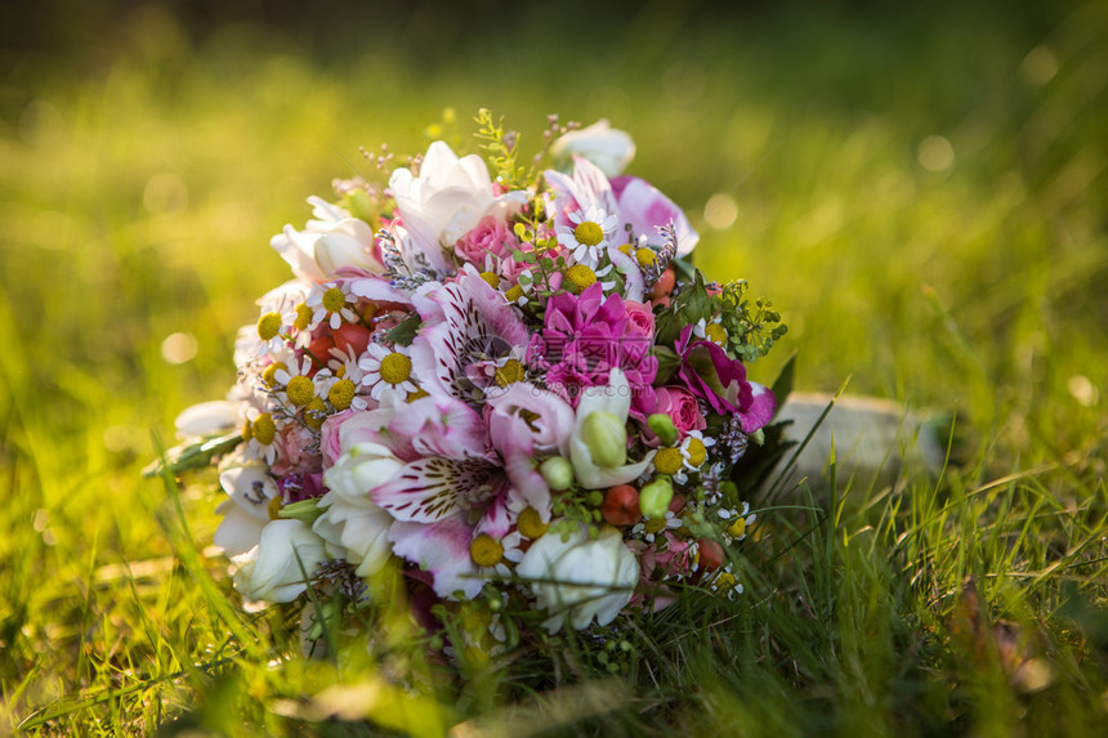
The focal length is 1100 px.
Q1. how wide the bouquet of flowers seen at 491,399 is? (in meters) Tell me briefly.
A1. The real width of the bouquet of flowers seen at 491,399 is roughly 0.236 metres.

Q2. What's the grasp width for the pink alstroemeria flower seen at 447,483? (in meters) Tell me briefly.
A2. The real-world width of the pink alstroemeria flower seen at 447,483 is close to 0.070 metres.

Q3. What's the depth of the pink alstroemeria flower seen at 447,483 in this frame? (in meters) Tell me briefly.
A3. In camera coordinates, the pink alstroemeria flower seen at 447,483 has a depth of 0.399 metres.

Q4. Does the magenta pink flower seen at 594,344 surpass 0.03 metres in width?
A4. Yes.

